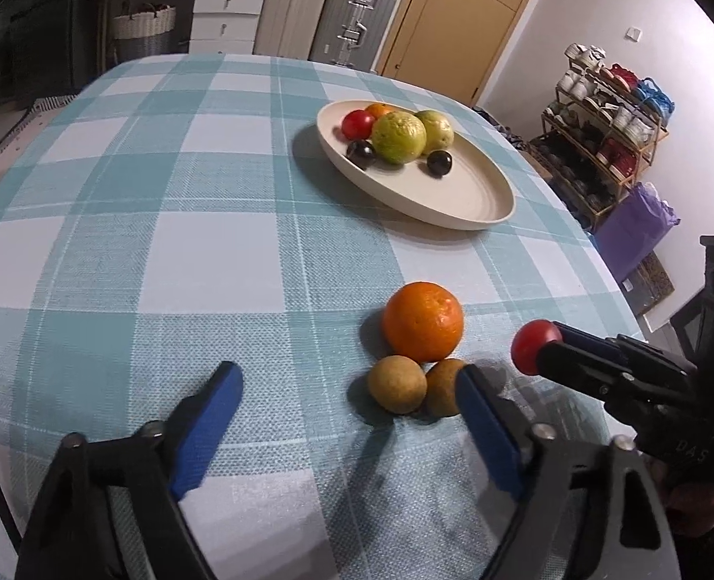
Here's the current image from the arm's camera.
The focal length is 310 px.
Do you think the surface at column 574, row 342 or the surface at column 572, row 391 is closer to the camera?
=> the surface at column 574, row 342
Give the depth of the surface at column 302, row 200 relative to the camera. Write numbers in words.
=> twenty-one centimetres
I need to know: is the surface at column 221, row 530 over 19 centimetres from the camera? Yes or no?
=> no
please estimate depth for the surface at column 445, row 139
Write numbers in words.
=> twenty-seven centimetres
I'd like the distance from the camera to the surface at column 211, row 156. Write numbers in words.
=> twenty-one centimetres
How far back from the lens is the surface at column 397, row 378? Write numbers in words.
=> thirteen centimetres
